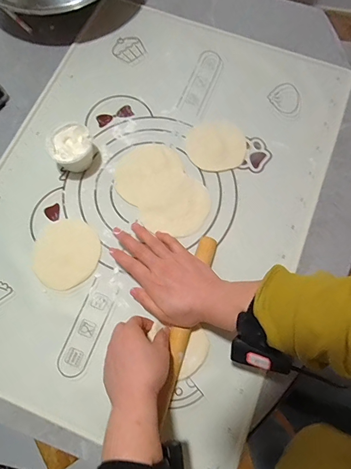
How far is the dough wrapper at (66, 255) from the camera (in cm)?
49.9
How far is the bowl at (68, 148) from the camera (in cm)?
52.0
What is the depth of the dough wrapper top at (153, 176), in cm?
53.8
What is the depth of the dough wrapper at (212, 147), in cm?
55.6
